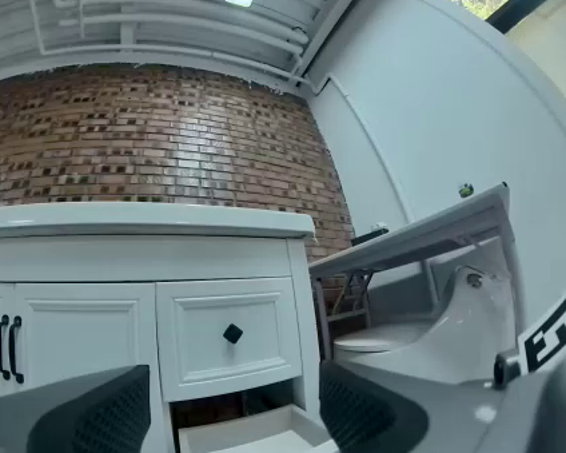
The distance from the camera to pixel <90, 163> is 714 mm.
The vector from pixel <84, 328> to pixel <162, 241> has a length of 221 mm.
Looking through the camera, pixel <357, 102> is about 1381 mm away.
